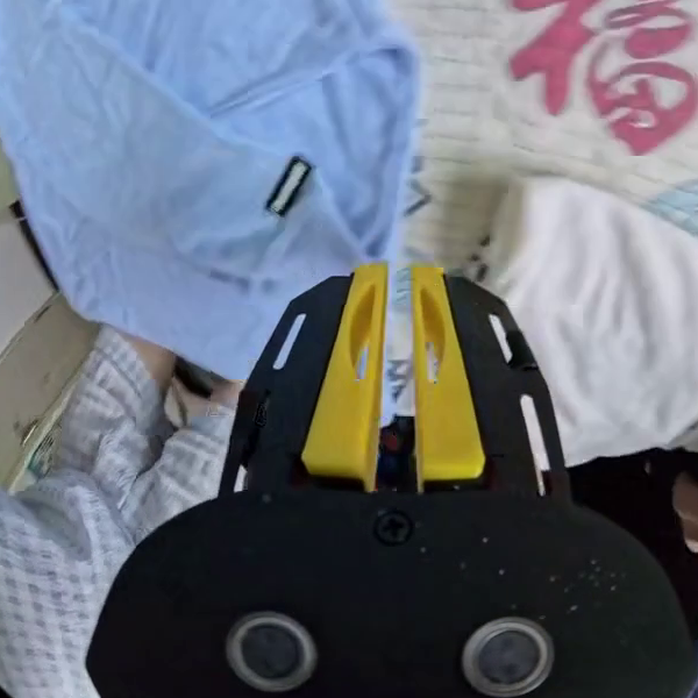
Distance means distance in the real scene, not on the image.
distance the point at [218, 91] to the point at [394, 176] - 0.138 m.
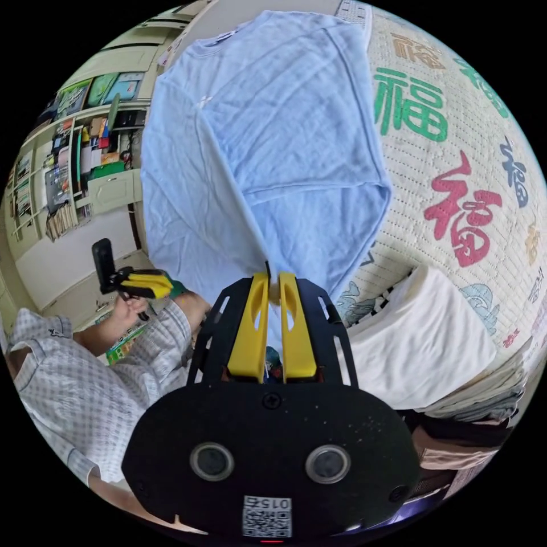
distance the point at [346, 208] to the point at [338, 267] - 0.092 m.
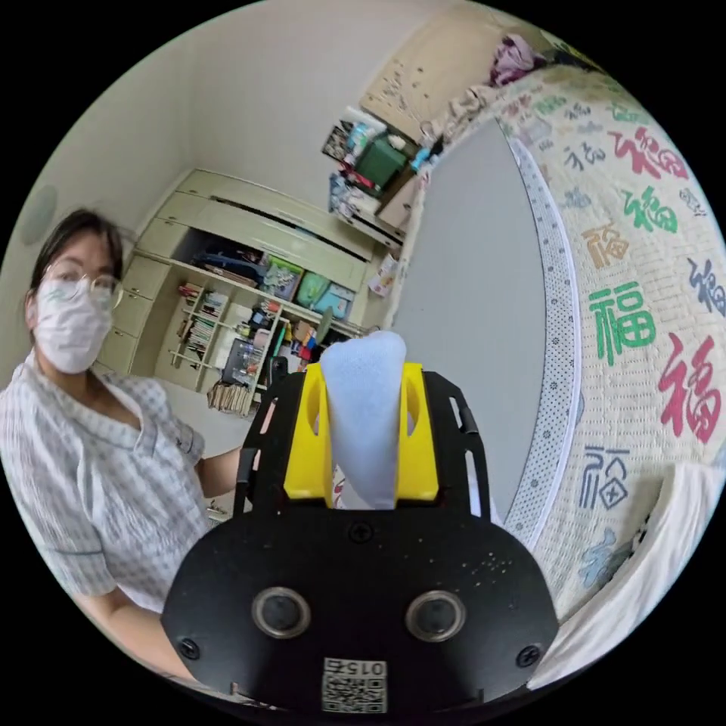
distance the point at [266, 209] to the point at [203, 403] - 2.847 m.
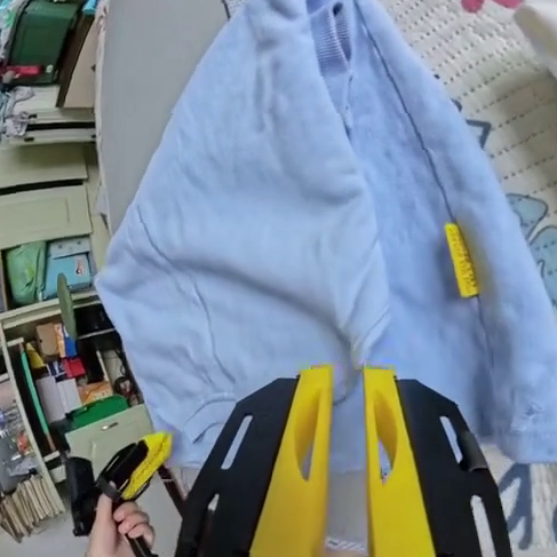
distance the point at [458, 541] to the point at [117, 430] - 2.780 m.
